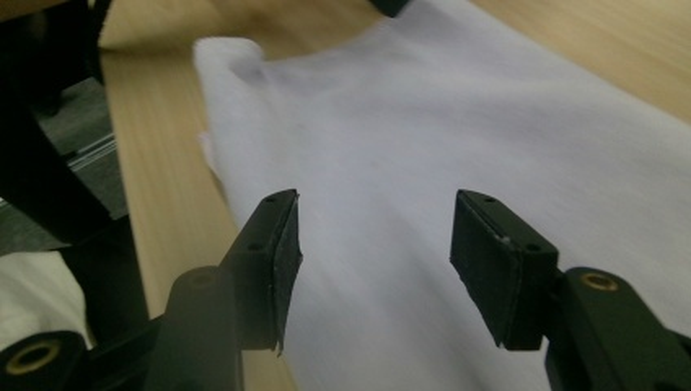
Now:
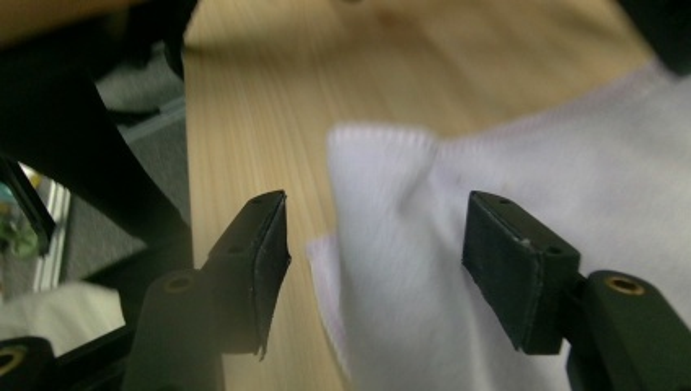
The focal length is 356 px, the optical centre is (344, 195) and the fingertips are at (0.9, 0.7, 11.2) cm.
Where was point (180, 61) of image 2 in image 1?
[98, 63]
